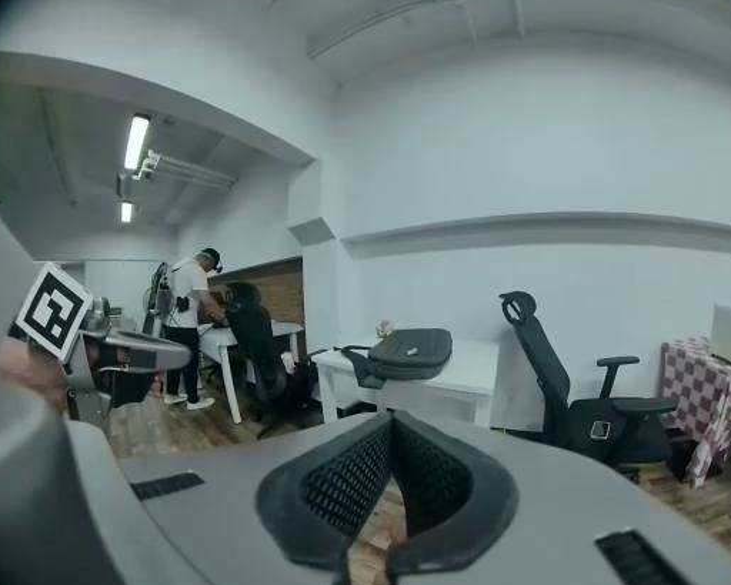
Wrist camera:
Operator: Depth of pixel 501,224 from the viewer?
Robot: 1.17 m
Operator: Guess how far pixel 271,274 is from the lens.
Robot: 2.46 m
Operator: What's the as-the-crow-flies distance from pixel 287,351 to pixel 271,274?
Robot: 0.92 m
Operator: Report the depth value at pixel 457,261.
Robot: 1.34 m
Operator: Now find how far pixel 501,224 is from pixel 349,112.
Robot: 1.64 m
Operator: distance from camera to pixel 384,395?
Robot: 1.53 m
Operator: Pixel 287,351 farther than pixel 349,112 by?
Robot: 0.48 m
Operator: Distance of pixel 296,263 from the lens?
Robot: 2.23 m
